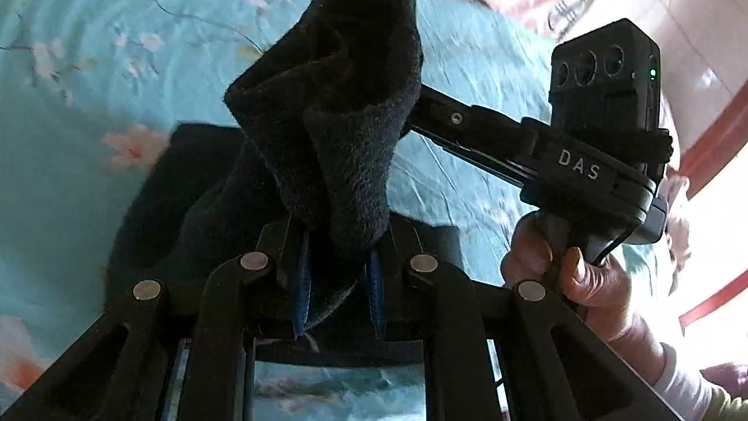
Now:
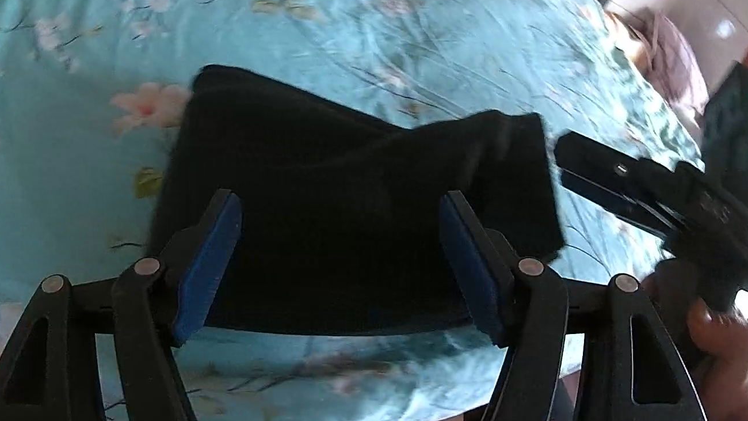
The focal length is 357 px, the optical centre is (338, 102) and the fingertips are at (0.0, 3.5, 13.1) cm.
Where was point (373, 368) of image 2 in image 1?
[316, 394]
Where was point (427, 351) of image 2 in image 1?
[363, 384]
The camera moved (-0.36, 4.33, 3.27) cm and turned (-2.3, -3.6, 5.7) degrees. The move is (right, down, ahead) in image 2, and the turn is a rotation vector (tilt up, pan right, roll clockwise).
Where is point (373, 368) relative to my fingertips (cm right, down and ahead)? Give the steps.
Same point in image 1: (316, 394)
Lens distortion: too large to triangulate
Depth: about 16.8 cm
Right of the camera: about 2.1 cm
Down from the camera: about 15.8 cm
From the fingertips = (right, down, depth) - fingertips = (2.1, 15.8, 16.8) - (0.0, 3.5, 13.1) = (2.1, 12.3, 3.7) cm
Would closing now pinch that exact spot? no
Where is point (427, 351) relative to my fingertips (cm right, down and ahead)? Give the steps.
Same point in image 1: (363, 384)
Lens distortion: too large to triangulate
Depth: about 18.2 cm
Right of the camera: about 5.7 cm
Down from the camera: about 15.9 cm
From the fingertips = (right, down, depth) - fingertips = (5.7, 15.9, 18.2) - (0.0, 3.5, 13.1) = (5.7, 12.4, 5.1) cm
Would closing now pinch that exact spot? no
